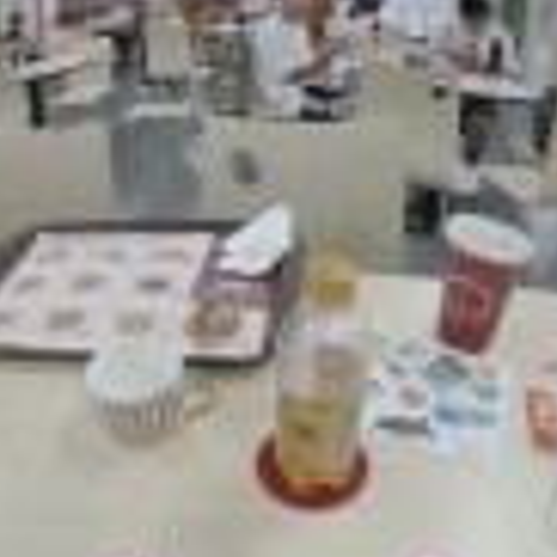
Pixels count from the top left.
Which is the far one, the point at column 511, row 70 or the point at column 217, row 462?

the point at column 511, row 70

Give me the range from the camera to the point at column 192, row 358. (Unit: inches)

20 inches

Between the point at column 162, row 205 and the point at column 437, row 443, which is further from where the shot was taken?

the point at column 162, row 205

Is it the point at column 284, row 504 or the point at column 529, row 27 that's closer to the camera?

the point at column 284, row 504

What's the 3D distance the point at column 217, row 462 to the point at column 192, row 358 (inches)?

5 inches

